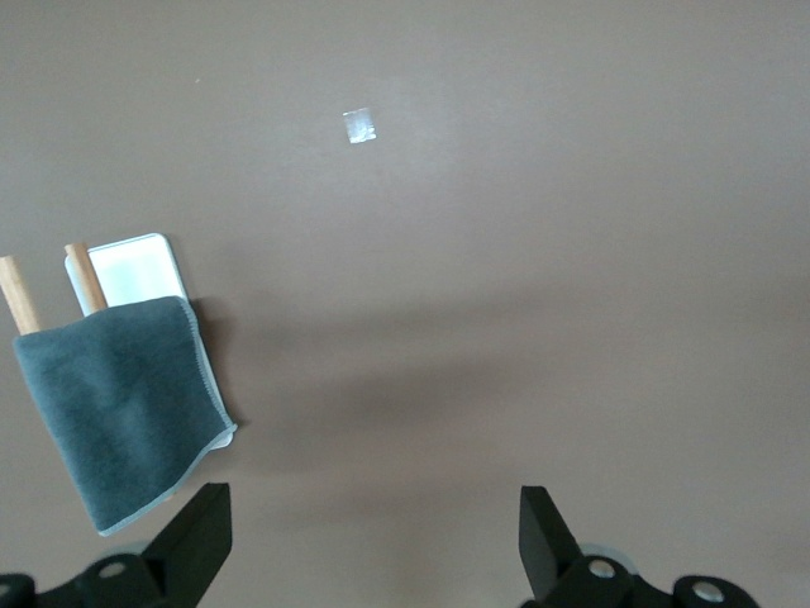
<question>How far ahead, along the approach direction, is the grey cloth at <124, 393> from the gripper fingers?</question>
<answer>26.0 cm</answer>
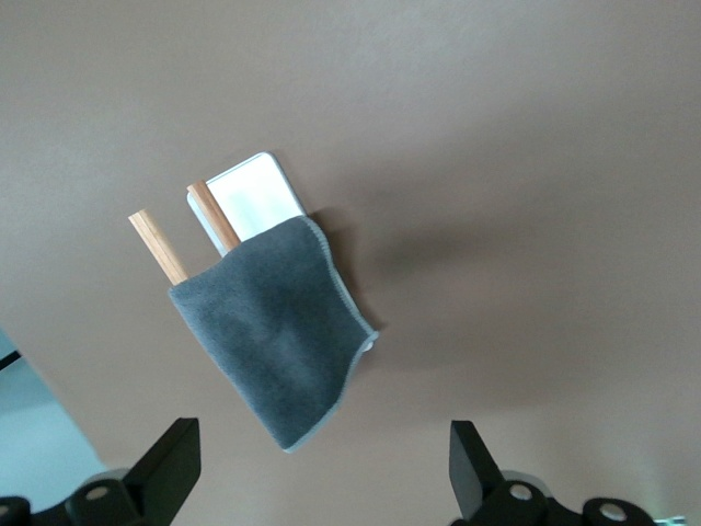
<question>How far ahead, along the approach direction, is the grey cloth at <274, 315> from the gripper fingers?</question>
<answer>19.8 cm</answer>
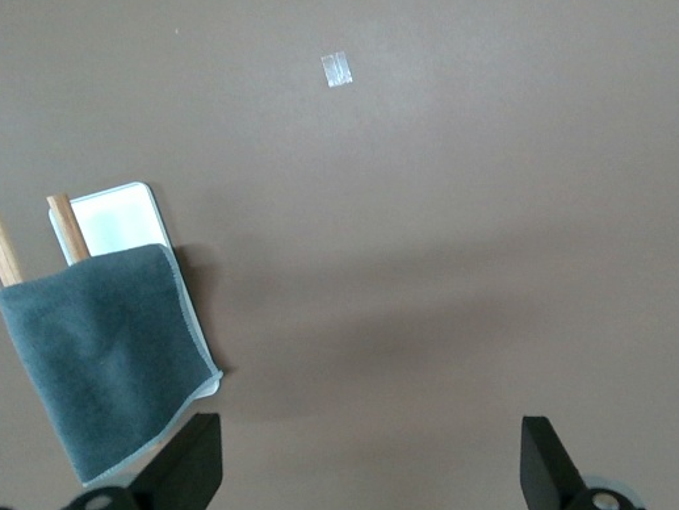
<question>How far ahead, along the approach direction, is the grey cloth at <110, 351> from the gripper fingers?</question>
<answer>27.6 cm</answer>
